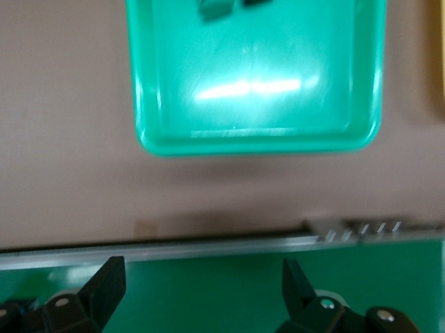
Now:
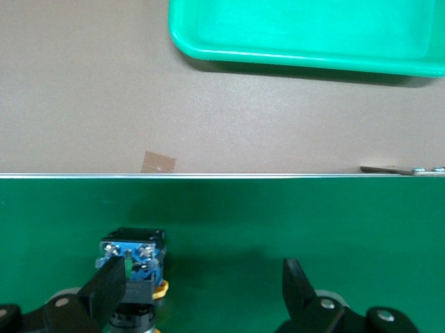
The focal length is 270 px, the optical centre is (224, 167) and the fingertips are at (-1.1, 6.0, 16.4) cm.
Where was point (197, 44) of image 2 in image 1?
[161, 143]
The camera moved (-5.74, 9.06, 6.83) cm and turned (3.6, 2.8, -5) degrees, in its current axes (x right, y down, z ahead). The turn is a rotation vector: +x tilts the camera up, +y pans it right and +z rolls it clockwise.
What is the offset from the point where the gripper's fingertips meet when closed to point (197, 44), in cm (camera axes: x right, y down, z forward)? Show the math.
Match in image 1: (161, 143)
Lens distortion: small
Without the rotation = (161, 143) rotated by (-3.6, -2.8, 5) degrees = (149, 154)
Shift in y = 154 − 44 = 110 px
Pixels from centre = 154 − 167 = -13 px
Depth = (focal length × move down − pixels from centre × move ahead) ÷ shift = (270 × 9.06 − (-13) × 6.83) ÷ 110 = (2446.2 − (-88.79)) ÷ 110 = 2534.99 ÷ 110 = 23.0 cm
Right of the camera ≈ -2.3 cm
Down from the camera ≈ -10.7 cm
Offset = (right, down, depth) − fingertips = (-2.3, -10.7, 23.0) − (-1.1, 6.0, 16.4) = (-1.2, -16.7, 6.6) cm
Would closing now pinch that exact spot? no
